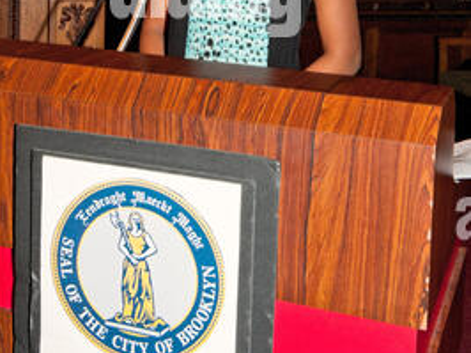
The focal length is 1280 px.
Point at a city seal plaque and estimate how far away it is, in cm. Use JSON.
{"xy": [138, 272], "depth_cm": 179.2}
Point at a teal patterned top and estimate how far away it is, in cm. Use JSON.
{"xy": [232, 4], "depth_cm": 254.1}
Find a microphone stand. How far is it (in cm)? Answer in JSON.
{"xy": [135, 18], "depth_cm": 212.0}
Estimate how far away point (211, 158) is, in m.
1.76
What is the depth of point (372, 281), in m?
1.73
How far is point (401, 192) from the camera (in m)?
1.71
